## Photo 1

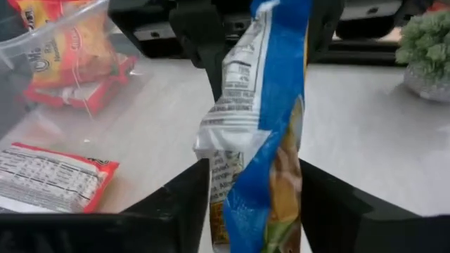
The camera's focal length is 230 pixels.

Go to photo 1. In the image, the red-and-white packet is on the left.
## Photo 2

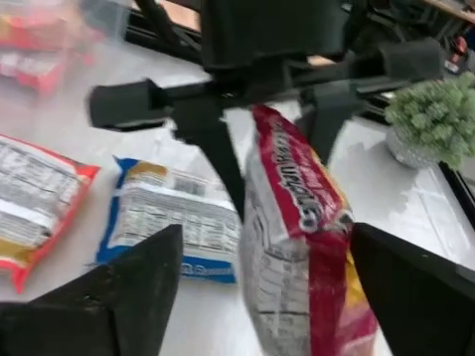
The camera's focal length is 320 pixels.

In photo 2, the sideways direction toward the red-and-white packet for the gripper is right.
